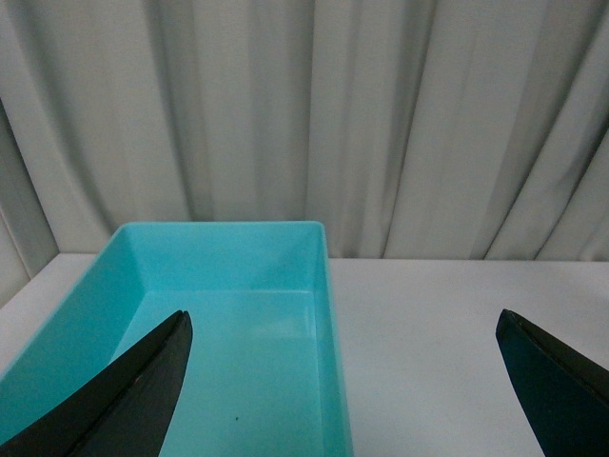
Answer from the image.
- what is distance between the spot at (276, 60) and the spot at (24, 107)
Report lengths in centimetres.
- The Euclidean distance from the spot at (276, 60) to the spot at (24, 107) measures 29.9cm.
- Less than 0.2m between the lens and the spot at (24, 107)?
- No
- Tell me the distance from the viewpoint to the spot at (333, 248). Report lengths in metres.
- From where the picture was taken, the spot at (333, 248) is about 0.561m away.
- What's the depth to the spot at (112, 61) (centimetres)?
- Seen from the camera, the spot at (112, 61) lies at a depth of 41.1cm.
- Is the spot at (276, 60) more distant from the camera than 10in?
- Yes
